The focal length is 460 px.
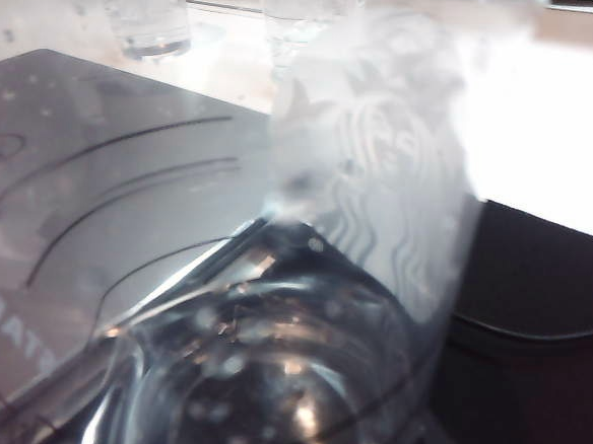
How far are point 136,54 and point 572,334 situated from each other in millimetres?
407

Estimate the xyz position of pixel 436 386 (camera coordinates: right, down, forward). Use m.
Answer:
(0.042, 0.049, 0.138)

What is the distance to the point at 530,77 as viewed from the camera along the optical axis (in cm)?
33.1

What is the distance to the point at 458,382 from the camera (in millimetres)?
138

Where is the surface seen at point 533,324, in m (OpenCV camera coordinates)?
(0.079, 0.034, 0.153)

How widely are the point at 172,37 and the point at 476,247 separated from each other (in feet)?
1.172

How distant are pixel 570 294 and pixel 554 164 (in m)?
0.101

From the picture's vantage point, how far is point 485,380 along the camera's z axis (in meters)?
0.138

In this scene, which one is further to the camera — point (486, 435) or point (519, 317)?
point (519, 317)

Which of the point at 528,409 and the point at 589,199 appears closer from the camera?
the point at 528,409

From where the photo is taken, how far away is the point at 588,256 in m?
0.177

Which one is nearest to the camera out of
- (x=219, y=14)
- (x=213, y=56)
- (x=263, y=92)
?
(x=263, y=92)

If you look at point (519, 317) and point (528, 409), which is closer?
point (528, 409)

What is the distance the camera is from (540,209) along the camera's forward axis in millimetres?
209

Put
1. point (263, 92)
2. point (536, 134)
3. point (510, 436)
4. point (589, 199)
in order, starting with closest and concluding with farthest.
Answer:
1. point (510, 436)
2. point (589, 199)
3. point (536, 134)
4. point (263, 92)

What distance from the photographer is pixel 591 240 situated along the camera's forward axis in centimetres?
18.5

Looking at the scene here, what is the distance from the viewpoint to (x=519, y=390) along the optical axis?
13.5 centimetres

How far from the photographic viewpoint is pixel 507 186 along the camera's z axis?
226 millimetres

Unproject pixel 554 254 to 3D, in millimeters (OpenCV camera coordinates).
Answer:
(101, 13, 179)

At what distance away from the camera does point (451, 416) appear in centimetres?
13.0

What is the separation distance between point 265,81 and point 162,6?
12.7 cm

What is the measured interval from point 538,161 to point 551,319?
0.383 feet

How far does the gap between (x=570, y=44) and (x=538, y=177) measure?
0.224 metres
